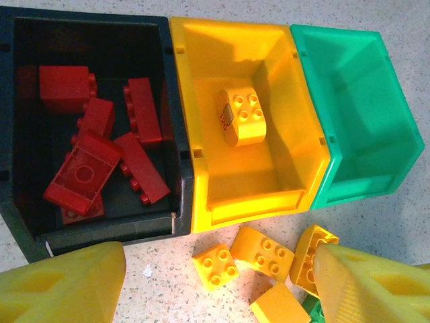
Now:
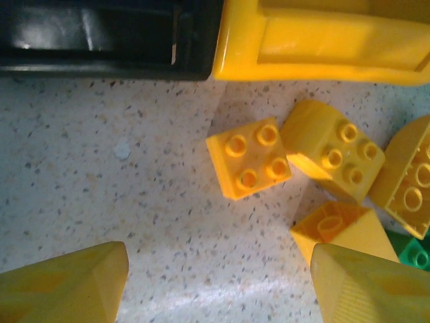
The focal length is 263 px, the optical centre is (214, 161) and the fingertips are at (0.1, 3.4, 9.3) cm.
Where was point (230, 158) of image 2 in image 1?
[205, 270]
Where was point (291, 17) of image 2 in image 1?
[223, 206]
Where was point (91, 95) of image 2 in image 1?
[130, 244]
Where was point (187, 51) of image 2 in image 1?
[178, 229]
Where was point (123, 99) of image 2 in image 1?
[146, 244]
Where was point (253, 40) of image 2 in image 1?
[207, 219]
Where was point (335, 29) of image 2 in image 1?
[246, 204]
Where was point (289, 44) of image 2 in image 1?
[226, 214]
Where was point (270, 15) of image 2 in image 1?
[213, 208]
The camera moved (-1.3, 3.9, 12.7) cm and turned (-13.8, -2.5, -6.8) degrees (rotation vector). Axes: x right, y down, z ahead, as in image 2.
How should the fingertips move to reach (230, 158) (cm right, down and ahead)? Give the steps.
In image 1: (205, 270)
Lens distortion: small
With the camera's turn undone = (205, 270) rotated by (13.8, 2.5, 6.8) degrees = (208, 200)
Shift in y = 200 - 158 = 42 px
Pixels from centre = 200 - 161 = 39 px
Depth = (focal length × move down - pixels from centre × move ahead) / shift = (263 × 3.9 - 39 × 12.7) / 42 = (1025.7 - 495.3) / 42 = 530.4 / 42 = 12.6 cm
Right of the camera = (x - centre x) × depth / focal length = (230 - 214) × 12.6 / 263 = 0.8 cm
Down from the camera = (y - centre y) × depth / focal length = (158 - 161) × 12.6 / 263 = -0.1 cm
Offset = (right, down, depth) - fingertips = (0.8, -0.1, 12.6) - (0.1, 3.4, 9.3) = (0.7, -3.5, 3.3) cm
If I closed now, would that point be between the fingertips? no
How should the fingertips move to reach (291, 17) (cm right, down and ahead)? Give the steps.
In image 1: (223, 206)
Lens distortion: small
With the camera's turn undone = (223, 206) rotated by (13.8, 2.5, 6.8) degrees = (233, 144)
Shift in y = 144 - 17 = 127 px
Pixels from centre = 144 - 161 = -17 px
Depth = (focal length × move down - pixels from centre × move ahead) / shift = (263 × 3.9 - (-17) × 12.7) / 127 = (1025.7 - (-215.9)) / 127 = 1241.6 / 127 = 9.8 cm
Right of the camera = (x - centre x) × depth / focal length = (291 - 214) × 9.8 / 263 = 2.9 cm
Down from the camera = (y - centre y) × depth / focal length = (17 - 161) × 9.8 / 263 = -5.4 cm
Offset = (right, down, depth) - fingertips = (2.9, -5.4, 9.8) - (0.1, 3.4, 9.3) = (2.8, -8.8, 0.5) cm
If I closed now, would that point be between the fingertips? no
